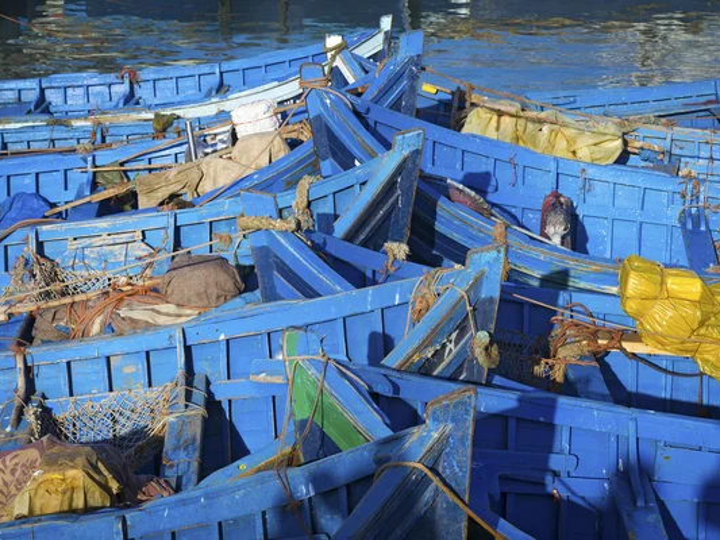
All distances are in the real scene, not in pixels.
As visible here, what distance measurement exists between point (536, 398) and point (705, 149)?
692 cm

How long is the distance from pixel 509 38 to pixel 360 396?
977 inches

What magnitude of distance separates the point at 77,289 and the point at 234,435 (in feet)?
9.70

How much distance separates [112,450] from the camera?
5.51 m

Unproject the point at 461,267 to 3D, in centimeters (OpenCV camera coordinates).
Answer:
(68, -1, 603)

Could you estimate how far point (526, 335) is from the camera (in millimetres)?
7198

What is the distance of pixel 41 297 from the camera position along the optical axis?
846 centimetres

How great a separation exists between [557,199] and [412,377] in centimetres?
488

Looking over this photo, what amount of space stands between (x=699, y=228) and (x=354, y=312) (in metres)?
4.91

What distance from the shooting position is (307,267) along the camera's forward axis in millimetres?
6904

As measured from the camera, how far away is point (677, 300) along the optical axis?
674cm

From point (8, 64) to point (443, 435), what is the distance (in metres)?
24.8

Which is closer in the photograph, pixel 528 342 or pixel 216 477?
pixel 216 477

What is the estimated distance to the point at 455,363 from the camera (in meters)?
6.20

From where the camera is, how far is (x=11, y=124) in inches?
513

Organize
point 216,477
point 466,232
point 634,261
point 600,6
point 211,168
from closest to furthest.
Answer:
1. point 216,477
2. point 634,261
3. point 466,232
4. point 211,168
5. point 600,6

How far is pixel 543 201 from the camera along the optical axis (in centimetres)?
1005

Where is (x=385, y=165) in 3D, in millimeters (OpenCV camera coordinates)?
(223, -909, 7796)

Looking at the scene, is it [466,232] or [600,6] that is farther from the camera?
[600,6]

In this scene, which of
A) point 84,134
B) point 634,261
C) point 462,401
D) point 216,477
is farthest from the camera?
point 84,134

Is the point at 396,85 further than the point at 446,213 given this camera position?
Yes

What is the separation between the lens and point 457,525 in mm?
4412

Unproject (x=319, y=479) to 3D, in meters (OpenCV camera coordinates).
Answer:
(-0.20, 1.06, 4.51)
